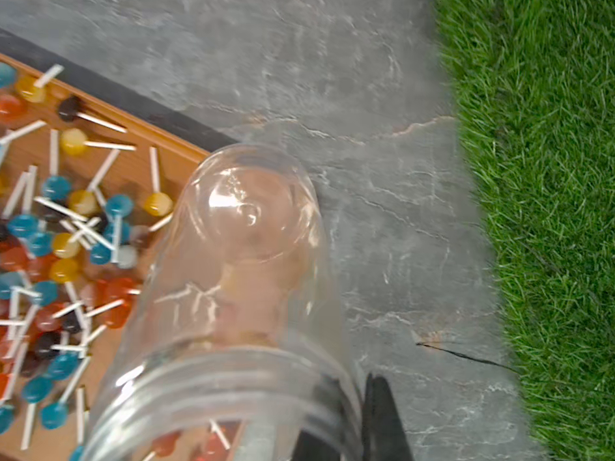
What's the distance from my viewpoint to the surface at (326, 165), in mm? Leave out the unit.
297

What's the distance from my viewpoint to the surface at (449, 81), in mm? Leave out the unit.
289

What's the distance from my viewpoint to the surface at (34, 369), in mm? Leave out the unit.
302

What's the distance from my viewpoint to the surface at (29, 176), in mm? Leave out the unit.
299

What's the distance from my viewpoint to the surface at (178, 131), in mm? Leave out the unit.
299

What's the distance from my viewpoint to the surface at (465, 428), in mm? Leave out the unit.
308

